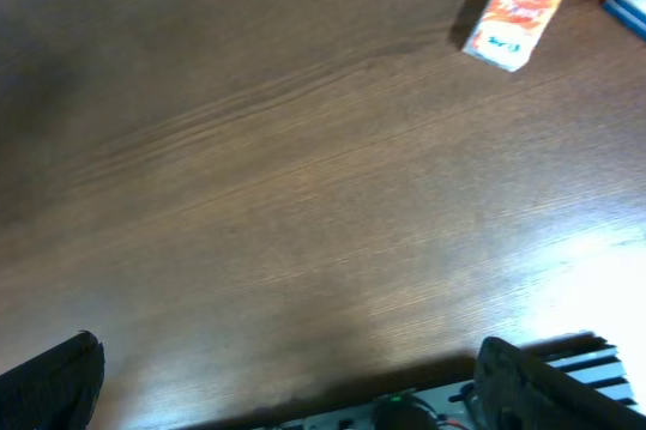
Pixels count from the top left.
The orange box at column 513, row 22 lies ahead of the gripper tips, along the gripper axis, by 30.8 cm.
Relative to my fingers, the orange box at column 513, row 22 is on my right.
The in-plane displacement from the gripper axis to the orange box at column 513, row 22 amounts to 19.6 cm right and 8.3 cm up.
